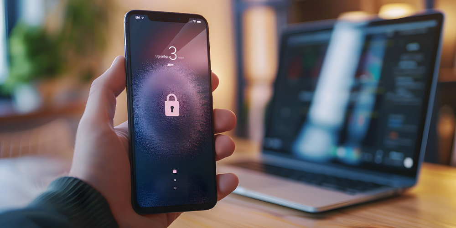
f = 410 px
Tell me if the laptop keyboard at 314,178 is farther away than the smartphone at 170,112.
Yes.
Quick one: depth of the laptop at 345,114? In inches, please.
19.3 in.
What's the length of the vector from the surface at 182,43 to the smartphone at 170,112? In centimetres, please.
6.4 cm.
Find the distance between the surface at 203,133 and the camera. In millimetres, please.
361 mm.
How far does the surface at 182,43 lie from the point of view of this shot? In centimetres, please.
36.5 cm.
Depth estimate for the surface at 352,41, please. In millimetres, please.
502 mm.
